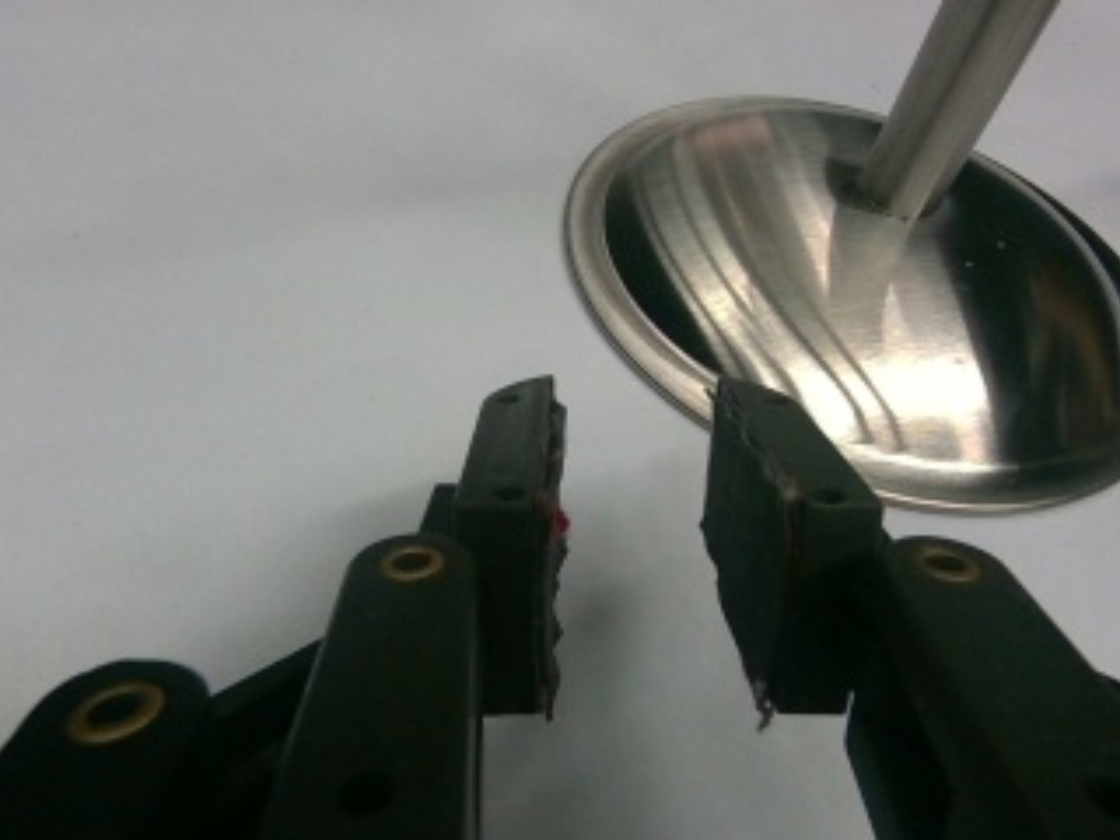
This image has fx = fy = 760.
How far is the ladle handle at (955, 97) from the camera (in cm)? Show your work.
Real size ≈ 1.8 cm
Edges: (911, 72), (990, 117)
Size in pixels = √((990 - 911)² + (117 - 72)²) = 91 px
Depth = focal length × real size / size in pixels = 760 × 1.8 / 91 = 15.0 cm
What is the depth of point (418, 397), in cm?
14.7
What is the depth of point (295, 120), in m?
0.201
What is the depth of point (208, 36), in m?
0.223
